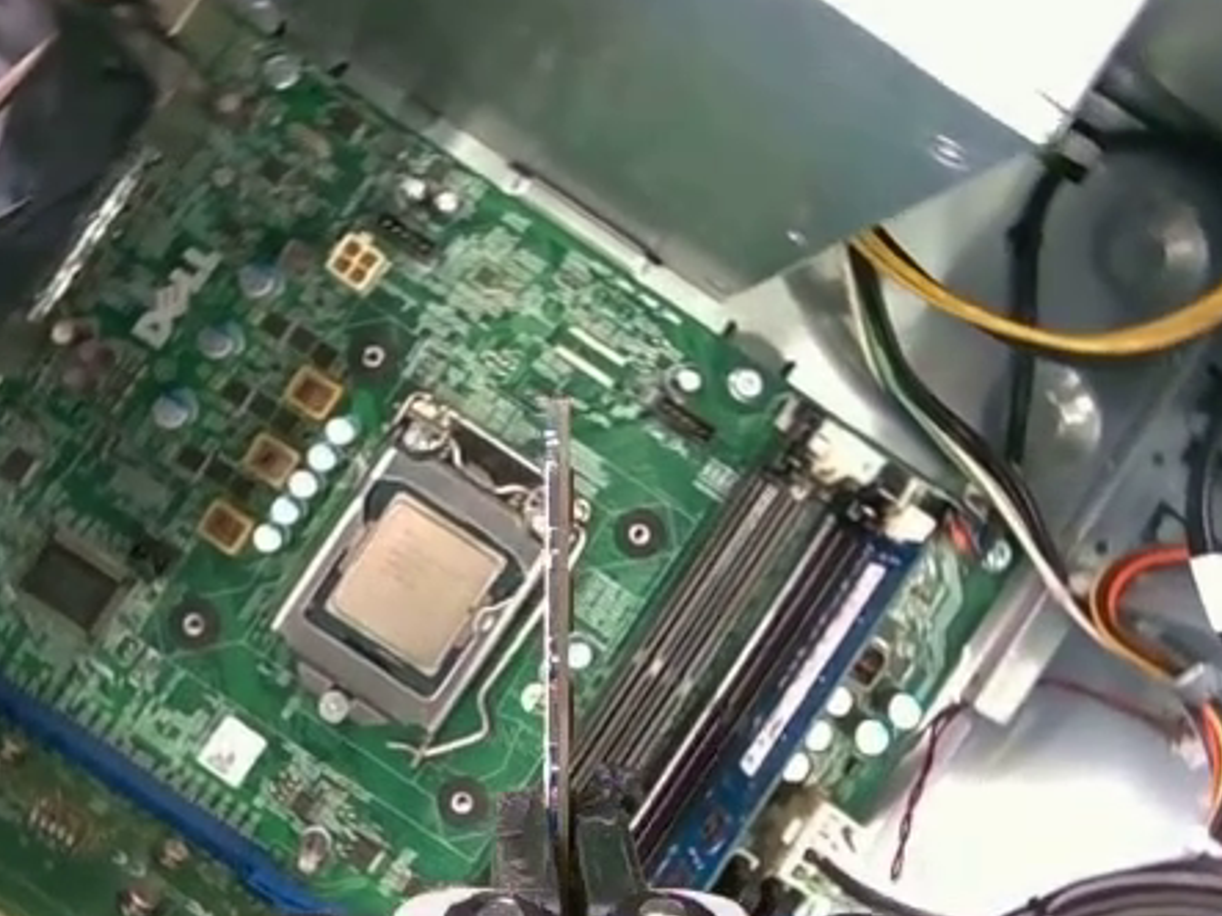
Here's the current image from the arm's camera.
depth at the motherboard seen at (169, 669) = 25.5 cm
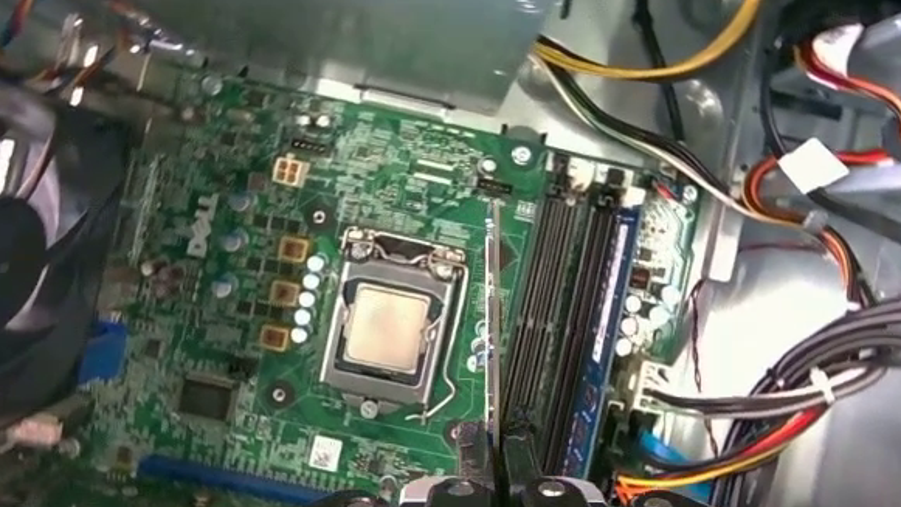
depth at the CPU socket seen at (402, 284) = 25.0 cm
